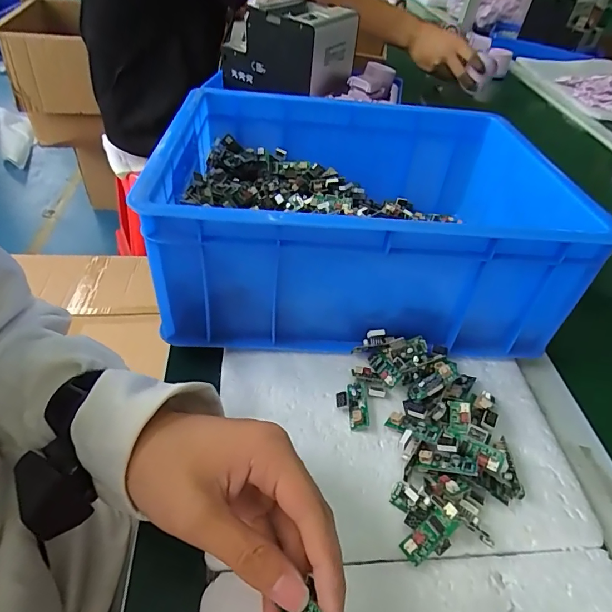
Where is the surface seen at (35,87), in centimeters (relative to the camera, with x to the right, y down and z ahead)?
(-73.3, -59.2, 117.6)

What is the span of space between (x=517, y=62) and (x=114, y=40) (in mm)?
981

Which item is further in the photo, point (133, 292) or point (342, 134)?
point (133, 292)

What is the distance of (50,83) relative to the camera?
116.7cm

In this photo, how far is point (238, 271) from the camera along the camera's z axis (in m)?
0.305

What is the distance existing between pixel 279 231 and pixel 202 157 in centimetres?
21.5

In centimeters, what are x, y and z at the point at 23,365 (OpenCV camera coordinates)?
(-19.0, 4.0, 29.2)

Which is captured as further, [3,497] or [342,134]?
[342,134]

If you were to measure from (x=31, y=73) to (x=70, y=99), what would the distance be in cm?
10.7

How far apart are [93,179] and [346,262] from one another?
1.431 m

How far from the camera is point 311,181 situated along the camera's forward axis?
45.0 centimetres

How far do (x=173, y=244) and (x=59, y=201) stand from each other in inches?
69.61

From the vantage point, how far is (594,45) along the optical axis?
115.4cm

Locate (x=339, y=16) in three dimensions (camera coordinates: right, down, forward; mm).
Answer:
(49, -423, 623)

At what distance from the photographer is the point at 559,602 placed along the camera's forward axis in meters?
0.244

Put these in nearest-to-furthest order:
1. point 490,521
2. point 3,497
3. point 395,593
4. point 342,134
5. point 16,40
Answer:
point 395,593 → point 490,521 → point 3,497 → point 342,134 → point 16,40

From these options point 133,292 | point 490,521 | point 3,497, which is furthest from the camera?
point 133,292

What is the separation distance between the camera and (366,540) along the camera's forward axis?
0.262 meters

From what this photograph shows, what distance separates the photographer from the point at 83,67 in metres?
1.129

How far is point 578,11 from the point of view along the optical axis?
1.124 meters

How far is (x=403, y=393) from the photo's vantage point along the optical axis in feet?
1.080

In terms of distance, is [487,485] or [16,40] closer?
[487,485]

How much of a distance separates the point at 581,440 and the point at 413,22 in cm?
77.8
